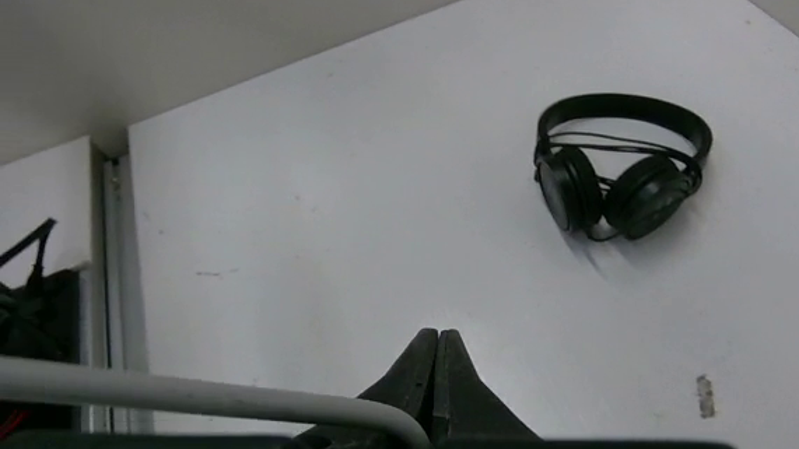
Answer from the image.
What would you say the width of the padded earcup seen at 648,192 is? 6.3 centimeters
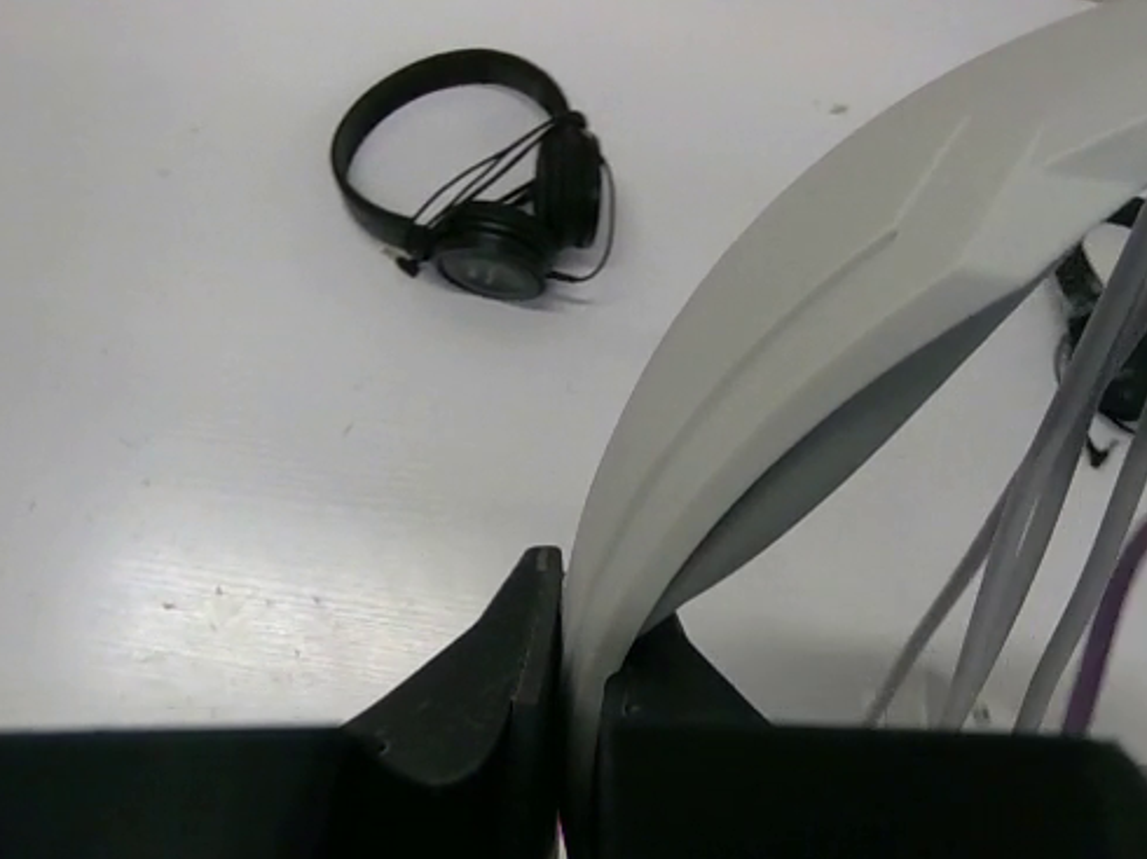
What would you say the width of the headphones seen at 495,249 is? 13.7 centimeters
